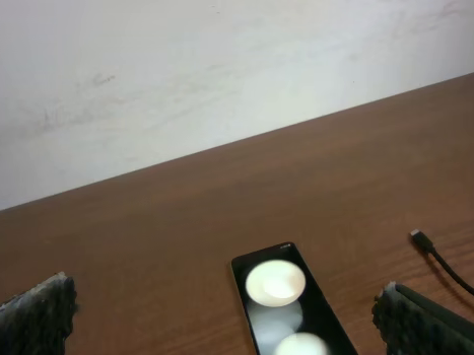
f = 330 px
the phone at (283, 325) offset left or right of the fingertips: 0.04 m right
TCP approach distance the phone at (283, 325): 0.13 m
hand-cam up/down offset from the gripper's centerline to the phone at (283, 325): 0.16 m down
